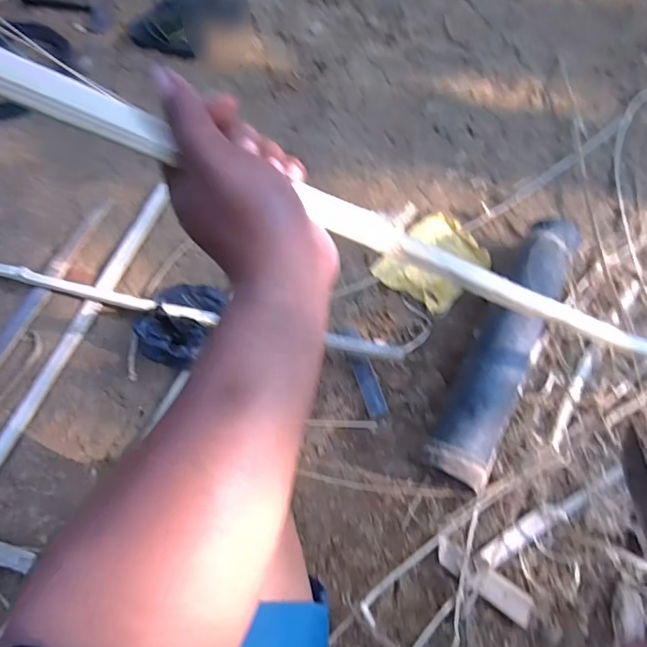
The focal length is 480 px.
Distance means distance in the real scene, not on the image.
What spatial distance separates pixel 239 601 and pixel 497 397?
22.84 inches

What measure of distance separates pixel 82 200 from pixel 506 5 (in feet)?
3.978

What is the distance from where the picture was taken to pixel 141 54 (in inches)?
50.31

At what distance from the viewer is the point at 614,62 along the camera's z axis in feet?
3.840

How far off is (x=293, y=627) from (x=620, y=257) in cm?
87.1

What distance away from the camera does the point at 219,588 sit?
0.731ft

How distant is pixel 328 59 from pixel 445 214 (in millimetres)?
574

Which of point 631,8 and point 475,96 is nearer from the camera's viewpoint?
point 475,96

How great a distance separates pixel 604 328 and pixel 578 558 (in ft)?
1.244

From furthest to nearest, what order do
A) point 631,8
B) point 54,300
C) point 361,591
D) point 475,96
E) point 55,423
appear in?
point 631,8, point 475,96, point 54,300, point 55,423, point 361,591

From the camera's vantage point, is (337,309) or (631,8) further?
(631,8)

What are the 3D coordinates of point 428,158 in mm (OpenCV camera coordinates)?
(228, -358, 1049)

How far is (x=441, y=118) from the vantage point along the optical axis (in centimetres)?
109.7

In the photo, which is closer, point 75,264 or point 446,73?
point 75,264

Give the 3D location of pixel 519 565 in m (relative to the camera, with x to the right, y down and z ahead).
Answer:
(0.278, 0.344, 0.686)

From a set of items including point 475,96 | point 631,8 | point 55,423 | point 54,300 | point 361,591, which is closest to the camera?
point 361,591

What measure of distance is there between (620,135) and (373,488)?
90.0cm

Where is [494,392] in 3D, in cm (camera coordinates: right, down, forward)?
(25.5, 10.3, 72.2)

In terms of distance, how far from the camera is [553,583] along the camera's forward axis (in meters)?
0.676

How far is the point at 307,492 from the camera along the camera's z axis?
2.497 ft

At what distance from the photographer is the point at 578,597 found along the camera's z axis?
0.672 metres

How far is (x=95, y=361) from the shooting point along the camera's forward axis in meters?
0.897

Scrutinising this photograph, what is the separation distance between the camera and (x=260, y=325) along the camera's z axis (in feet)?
0.787
